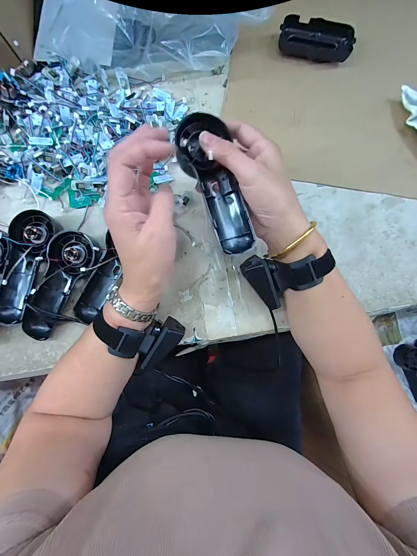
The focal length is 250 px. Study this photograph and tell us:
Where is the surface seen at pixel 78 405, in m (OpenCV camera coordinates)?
(-0.146, 0.144, 0.278)

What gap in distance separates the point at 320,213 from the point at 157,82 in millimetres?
329

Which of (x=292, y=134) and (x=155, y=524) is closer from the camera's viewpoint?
(x=155, y=524)

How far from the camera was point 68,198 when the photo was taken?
1.188 ft

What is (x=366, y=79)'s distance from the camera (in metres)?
0.399

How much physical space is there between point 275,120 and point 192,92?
13.9 cm

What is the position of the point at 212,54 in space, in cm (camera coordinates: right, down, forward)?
(0.6, -31.5, 34.8)

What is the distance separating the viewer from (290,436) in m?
0.381

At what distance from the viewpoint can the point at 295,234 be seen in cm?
25.8

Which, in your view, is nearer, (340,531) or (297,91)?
(340,531)

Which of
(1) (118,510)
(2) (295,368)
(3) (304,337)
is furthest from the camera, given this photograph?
(2) (295,368)

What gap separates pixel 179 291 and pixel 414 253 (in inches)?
13.75

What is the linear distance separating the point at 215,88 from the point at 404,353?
0.701 meters

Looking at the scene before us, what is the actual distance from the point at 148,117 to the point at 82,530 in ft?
1.426

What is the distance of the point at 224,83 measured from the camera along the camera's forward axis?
39.4 centimetres

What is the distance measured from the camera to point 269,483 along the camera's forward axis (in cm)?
22.2

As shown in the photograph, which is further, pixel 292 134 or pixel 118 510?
pixel 292 134

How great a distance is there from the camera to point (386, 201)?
0.375 metres

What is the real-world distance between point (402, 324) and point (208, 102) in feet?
2.267

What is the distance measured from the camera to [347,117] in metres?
0.387

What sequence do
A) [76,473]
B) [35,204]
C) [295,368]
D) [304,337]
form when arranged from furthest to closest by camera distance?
[295,368], [35,204], [304,337], [76,473]

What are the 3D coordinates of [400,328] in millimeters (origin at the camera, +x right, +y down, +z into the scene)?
(501, 131, 646)

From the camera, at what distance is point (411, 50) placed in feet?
1.462
